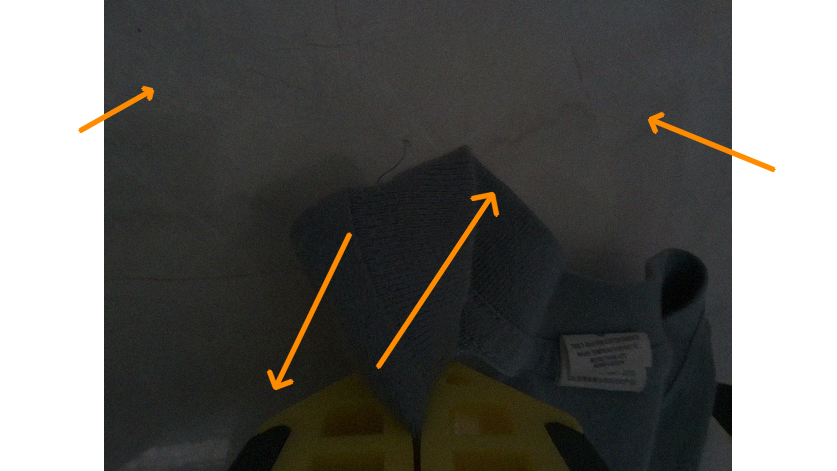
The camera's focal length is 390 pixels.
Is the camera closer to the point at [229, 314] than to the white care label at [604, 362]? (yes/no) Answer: yes
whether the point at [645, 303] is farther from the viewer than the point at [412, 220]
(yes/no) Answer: yes
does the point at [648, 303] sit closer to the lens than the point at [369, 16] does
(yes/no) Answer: no
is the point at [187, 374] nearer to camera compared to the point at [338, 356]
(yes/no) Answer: yes
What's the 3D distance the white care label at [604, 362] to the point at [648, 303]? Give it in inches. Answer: 1.0 inches
